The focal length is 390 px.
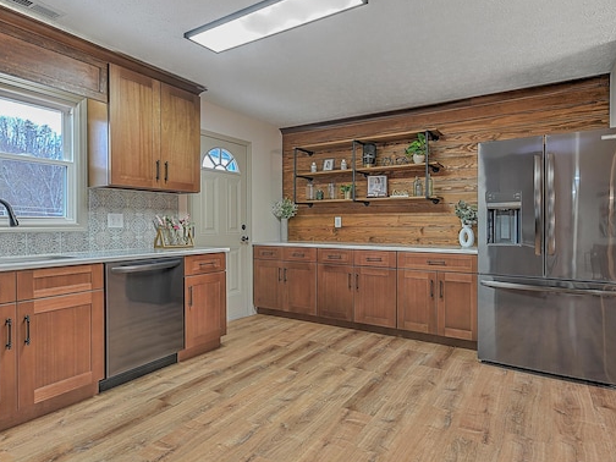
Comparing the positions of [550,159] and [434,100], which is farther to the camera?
[434,100]

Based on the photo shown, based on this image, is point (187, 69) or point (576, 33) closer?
point (576, 33)

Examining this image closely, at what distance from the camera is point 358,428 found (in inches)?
86.3

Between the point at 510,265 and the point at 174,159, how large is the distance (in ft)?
9.75

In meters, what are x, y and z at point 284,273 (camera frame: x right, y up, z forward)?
(-0.27, -0.50, 4.69)

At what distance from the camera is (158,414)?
2.39 m

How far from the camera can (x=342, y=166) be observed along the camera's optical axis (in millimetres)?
4745

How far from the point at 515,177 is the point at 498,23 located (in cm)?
114

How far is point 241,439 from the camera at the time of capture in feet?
6.94

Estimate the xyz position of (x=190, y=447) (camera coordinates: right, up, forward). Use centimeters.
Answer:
(-60, -110, 205)

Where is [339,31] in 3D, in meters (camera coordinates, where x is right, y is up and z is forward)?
(0.22, 1.36, 2.64)

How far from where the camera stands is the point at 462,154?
4110mm

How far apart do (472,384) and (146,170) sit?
3019 millimetres

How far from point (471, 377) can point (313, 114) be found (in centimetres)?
328

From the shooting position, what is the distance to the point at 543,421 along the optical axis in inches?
87.4

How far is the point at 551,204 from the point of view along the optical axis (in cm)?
282

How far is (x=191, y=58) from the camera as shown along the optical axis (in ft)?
10.2

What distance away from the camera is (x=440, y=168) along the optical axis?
4197 mm

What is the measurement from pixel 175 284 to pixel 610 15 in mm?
3520

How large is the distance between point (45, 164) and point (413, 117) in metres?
3.54

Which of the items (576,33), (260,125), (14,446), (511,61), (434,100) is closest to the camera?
(14,446)

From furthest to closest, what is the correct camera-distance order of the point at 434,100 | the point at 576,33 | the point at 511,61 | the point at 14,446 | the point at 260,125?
the point at 260,125
the point at 434,100
the point at 511,61
the point at 576,33
the point at 14,446

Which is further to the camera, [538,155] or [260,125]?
[260,125]
